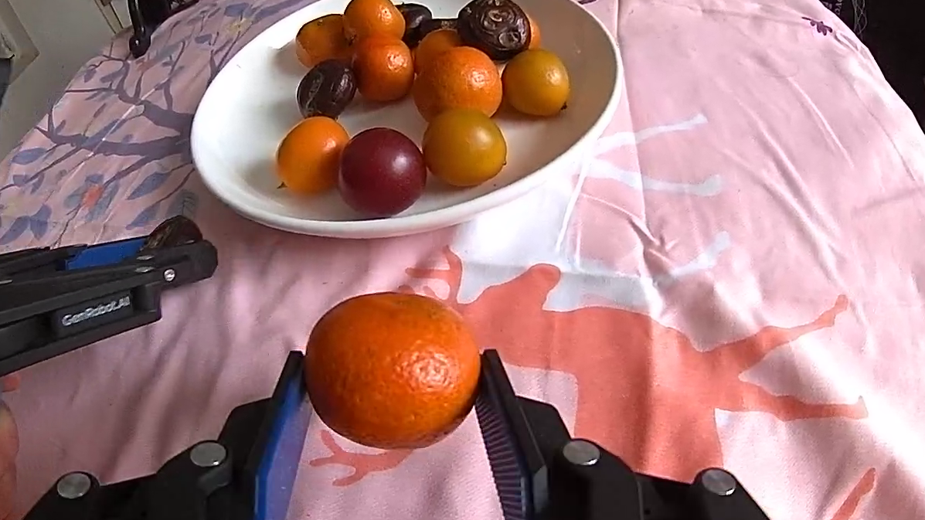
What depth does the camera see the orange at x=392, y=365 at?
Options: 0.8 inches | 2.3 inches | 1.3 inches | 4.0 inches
4.0 inches
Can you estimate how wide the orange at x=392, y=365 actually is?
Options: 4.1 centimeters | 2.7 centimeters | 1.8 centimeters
4.1 centimeters
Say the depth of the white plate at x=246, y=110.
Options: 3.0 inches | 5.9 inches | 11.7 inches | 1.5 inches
11.7 inches
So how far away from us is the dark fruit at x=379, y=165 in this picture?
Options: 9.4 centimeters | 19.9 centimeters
19.9 centimeters
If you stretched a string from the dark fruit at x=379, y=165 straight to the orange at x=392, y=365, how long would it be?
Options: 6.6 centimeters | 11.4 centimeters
11.4 centimeters
